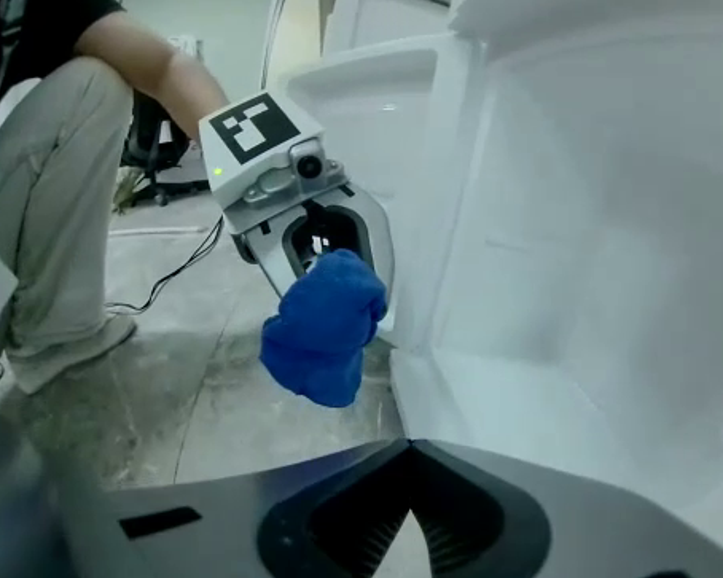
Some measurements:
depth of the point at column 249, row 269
60.7 cm
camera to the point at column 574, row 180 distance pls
17.5 cm
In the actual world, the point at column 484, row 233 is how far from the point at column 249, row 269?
56.3 cm
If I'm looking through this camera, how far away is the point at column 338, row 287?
13.6 cm
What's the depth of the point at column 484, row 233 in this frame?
21.5 cm
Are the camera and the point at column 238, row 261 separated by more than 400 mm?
Yes
